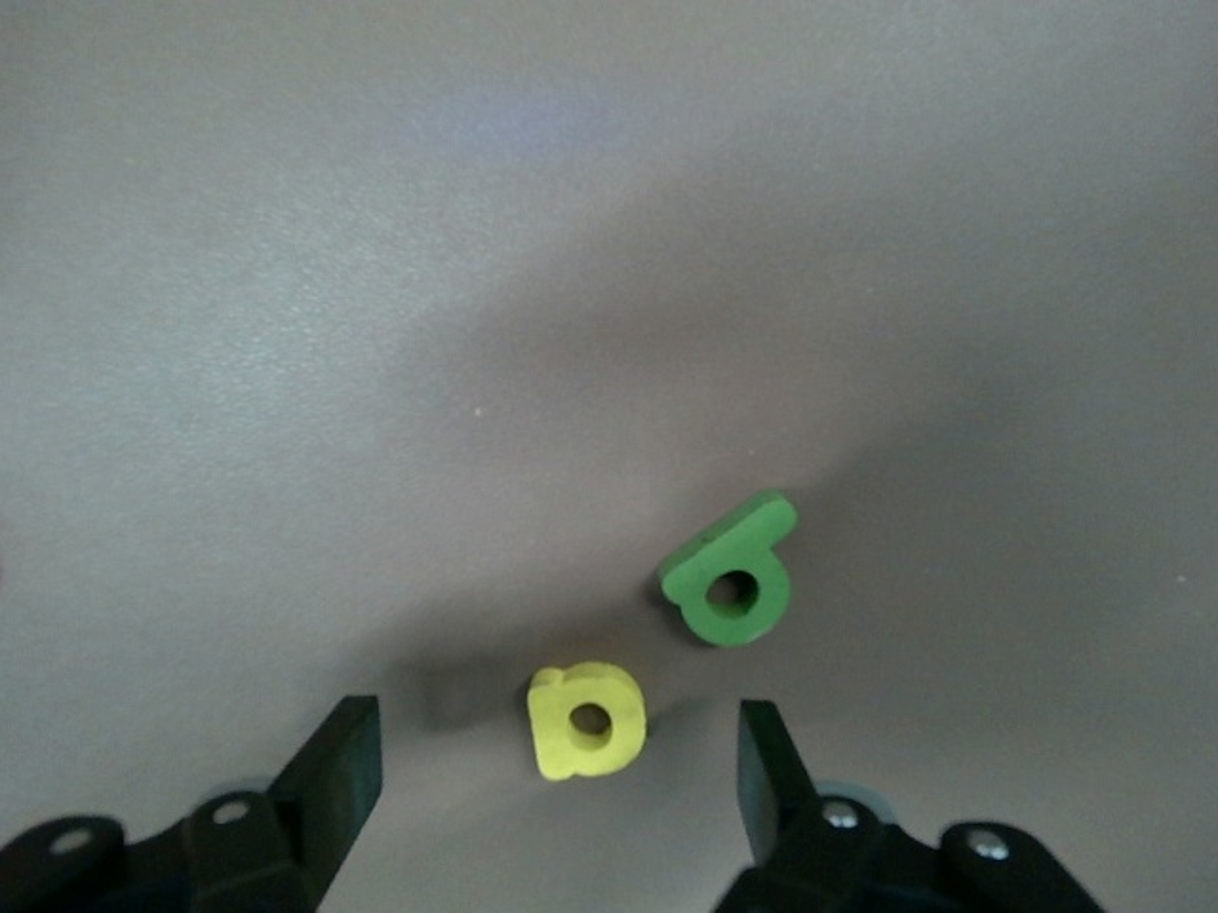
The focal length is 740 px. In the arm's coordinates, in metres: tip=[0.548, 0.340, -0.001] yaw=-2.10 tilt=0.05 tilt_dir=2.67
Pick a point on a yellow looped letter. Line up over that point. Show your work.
Yellow looped letter: pixel (587, 719)
Spot straight below the gripper: (565, 727)
Offset right in the image ≈ 0.005 m
Offset up in the image ≈ -0.001 m
Image right, in the arm's axes = (cos(yaw), sin(yaw)) = (cos(-2.10), sin(-2.10)) = (-0.505, -0.863)
Image up, in the arm's axes = (-sin(yaw), cos(yaw)) = (0.863, -0.505)
Move = offset right · image right + offset up · image up = 0.005 · (-0.505, -0.863) + (-0.001) · (0.863, -0.505) = (-0.003, -0.004) m
New position = tip + move = (0.548, 0.340) + (-0.003, -0.004) = (0.545, 0.336) m
Distance to move = √((-0.003)² + (-0.004)²) = 0.005 m
Lined up before moving (within 0.02 m)? 0.005 < 0.02, so yes
